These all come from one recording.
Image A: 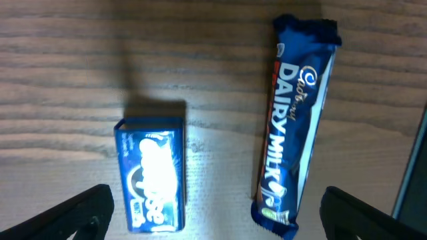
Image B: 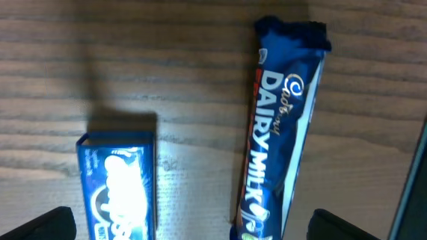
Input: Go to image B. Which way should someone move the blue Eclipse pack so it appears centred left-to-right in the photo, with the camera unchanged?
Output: right
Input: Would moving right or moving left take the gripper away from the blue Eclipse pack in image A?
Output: right
